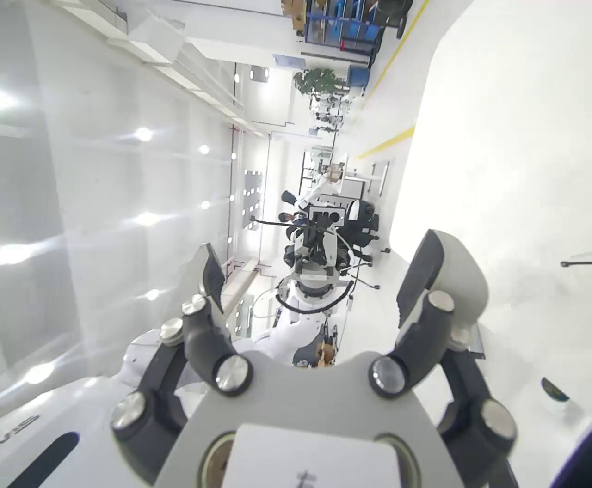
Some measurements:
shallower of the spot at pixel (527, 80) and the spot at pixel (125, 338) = the spot at pixel (527, 80)
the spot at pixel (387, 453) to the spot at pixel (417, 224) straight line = 0.5 metres
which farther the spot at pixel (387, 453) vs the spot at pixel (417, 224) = the spot at pixel (417, 224)
